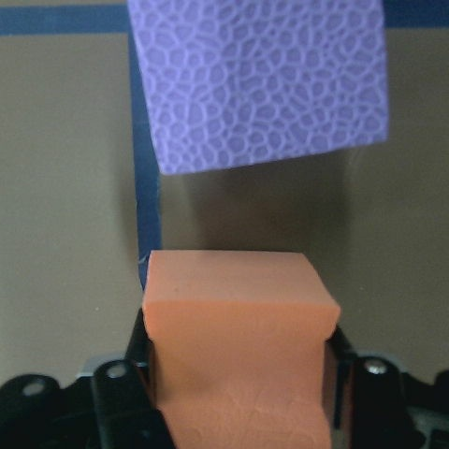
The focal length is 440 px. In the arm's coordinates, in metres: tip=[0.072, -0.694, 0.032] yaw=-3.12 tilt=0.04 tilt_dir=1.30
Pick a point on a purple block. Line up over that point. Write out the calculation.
Purple block: pixel (253, 81)
Where the gripper would land: (233, 329)
Offset right in the picture ~ 0.004 m
Offset up in the picture ~ 0.084 m
Picture right, in the arm's axes = (cos(yaw), sin(yaw)) = (cos(-3.12), sin(-3.12)) = (-1.000, -0.022)
Picture up, in the arm's axes = (-sin(yaw), cos(yaw)) = (0.022, -1.000)
Move = offset right * picture right + offset up * picture up = 0.004 * (-1.000, -0.022) + 0.084 * (0.022, -1.000) = (-0.002, -0.084) m
Goal = tip + move = (0.072, -0.694) + (-0.002, -0.084) = (0.070, -0.778) m
Distance to move = sqrt((-0.002)**2 + (-0.084)**2) = 0.084 m
Lined up before moving (within 0.02 m)? 0.084 >= 0.02, so no
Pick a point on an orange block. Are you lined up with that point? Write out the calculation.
Orange block: pixel (241, 322)
Where the gripper would land: (233, 329)
Offset right in the picture ~ 0.002 m
Offset up in the picture ~ 0.015 m
Picture right, in the arm's axes = (cos(yaw), sin(yaw)) = (cos(-3.12), sin(-3.12)) = (-1.000, -0.022)
Picture up, in the arm's axes = (-sin(yaw), cos(yaw)) = (0.022, -1.000)
Move = offset right * picture right + offset up * picture up = 0.002 * (-1.000, -0.022) + 0.015 * (0.022, -1.000) = (-0.002, -0.015) m
Goal = tip + move = (0.072, -0.694) + (-0.002, -0.015) = (0.070, -0.709) m
Distance to move = sqrt((-0.002)**2 + (-0.015)**2) = 0.015 m
Lined up (within 0.02 m)? 0.015 < 0.02, so yes
